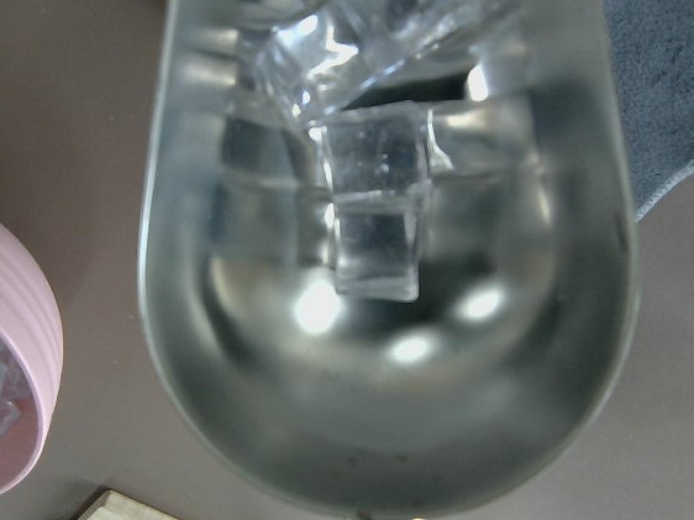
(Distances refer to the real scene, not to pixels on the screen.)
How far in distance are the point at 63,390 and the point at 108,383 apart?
0.114 feet

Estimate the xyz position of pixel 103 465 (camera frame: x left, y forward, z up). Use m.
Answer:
(0.190, 0.438, -0.160)

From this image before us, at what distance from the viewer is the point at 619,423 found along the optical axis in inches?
15.92

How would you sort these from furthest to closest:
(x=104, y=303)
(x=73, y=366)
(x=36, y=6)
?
(x=73, y=366) > (x=104, y=303) > (x=36, y=6)

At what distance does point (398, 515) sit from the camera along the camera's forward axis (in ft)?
0.40

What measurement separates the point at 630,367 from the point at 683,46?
20.4cm

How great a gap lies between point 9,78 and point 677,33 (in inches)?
12.51

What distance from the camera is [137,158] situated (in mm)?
302

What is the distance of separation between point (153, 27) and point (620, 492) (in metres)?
0.45

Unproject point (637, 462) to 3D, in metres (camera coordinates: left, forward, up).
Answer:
(-0.215, 0.426, -0.150)

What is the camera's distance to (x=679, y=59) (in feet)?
0.88

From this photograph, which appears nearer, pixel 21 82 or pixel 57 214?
pixel 21 82

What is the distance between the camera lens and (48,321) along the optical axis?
0.30 meters

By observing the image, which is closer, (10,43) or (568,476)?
(10,43)

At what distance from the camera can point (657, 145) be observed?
287 mm

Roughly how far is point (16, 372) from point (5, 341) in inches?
3.02

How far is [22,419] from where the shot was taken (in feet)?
1.06

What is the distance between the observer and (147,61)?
0.902 ft

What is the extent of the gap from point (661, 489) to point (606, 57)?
13.55 inches

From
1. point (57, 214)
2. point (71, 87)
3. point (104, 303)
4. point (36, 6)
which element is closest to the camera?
point (36, 6)

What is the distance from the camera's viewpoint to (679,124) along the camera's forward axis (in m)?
0.28

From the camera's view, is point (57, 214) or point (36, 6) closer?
point (36, 6)

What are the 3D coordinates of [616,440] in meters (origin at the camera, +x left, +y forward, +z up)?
(-0.193, 0.414, -0.129)
